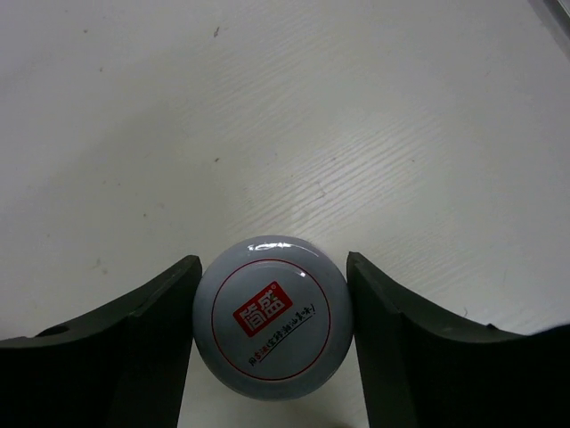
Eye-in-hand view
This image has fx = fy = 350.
- For my depth test, please say which of the spot at 321,284 and the spot at 36,149 is the farther object.
- The spot at 36,149
- For my depth test, please say which of the spot at 313,408 and the spot at 138,400 is the farther object.
- The spot at 313,408
- Depth to the spot at 495,58, please.
- 22.8 centimetres
- What's the distance from my viewpoint to the spot at 242,62?
- 23.9 centimetres
- the depth at the spot at 171,157?
- 23.7 centimetres
- In the actual world, the spot at 36,149 is how far from the spot at 313,408?
- 25.7 centimetres
